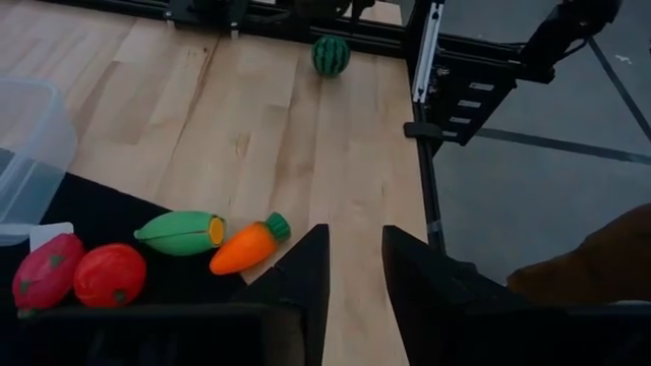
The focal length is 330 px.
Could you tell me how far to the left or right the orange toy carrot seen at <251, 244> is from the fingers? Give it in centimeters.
Should be 9.1 centimeters to the left.
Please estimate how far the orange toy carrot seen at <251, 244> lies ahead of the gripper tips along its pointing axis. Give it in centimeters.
Around 20.4 centimeters forward.
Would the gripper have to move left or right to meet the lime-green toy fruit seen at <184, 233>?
Left!
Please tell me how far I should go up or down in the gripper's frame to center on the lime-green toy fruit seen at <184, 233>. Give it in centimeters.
It's 9.9 centimeters down in the gripper's frame.
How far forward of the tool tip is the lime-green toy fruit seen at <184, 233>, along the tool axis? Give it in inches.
7.5 inches or so.
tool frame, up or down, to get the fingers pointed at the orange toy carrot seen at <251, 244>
Go down.
